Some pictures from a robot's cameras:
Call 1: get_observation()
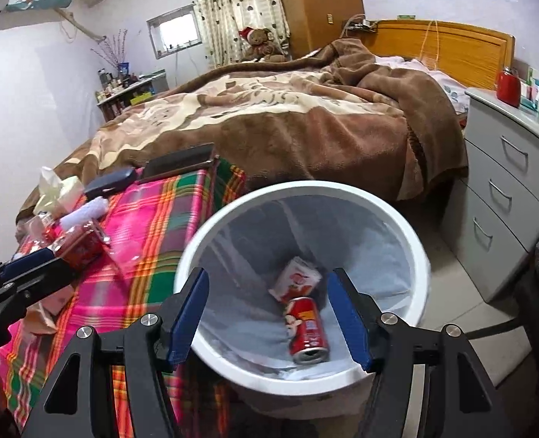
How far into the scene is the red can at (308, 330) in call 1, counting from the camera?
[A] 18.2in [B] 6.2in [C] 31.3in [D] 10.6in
[D] 10.6in
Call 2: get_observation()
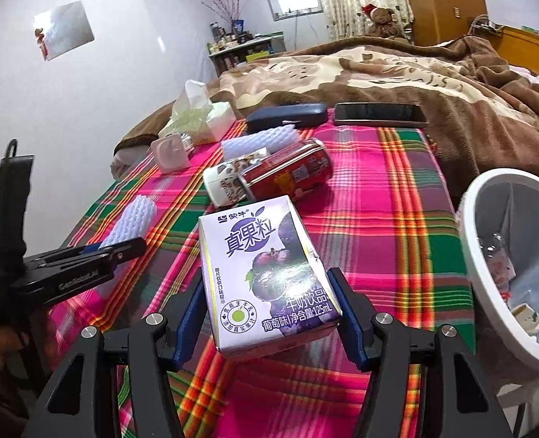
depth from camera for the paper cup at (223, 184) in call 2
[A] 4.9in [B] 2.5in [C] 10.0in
[C] 10.0in
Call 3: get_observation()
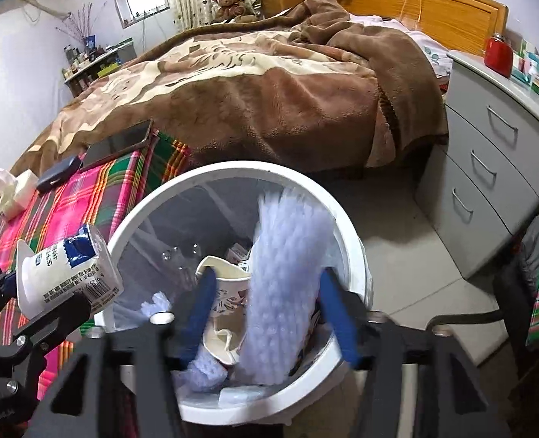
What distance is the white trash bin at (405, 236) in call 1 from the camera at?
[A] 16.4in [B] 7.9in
[B] 7.9in
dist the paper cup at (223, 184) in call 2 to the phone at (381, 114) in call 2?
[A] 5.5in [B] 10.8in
[B] 10.8in
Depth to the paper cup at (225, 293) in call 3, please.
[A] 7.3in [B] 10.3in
[A] 7.3in
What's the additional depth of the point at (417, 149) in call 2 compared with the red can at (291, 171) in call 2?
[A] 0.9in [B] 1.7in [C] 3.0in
[B] 1.7in
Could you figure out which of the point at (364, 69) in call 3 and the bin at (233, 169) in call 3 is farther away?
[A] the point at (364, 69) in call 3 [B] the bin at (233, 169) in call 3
[A] the point at (364, 69) in call 3
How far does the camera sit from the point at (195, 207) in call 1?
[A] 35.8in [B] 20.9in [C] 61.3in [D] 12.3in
[D] 12.3in
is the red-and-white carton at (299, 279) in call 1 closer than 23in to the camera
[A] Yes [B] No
[A] Yes
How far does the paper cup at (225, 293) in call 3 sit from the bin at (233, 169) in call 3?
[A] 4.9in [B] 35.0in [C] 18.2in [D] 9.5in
[A] 4.9in
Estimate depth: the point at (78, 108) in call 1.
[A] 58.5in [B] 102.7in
[A] 58.5in
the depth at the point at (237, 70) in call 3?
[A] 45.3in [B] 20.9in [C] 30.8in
[B] 20.9in
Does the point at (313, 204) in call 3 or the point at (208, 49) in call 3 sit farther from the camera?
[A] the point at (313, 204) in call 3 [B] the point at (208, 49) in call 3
[B] the point at (208, 49) in call 3
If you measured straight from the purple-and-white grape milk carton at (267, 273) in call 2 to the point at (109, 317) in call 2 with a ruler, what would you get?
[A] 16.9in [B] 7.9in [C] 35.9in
[B] 7.9in
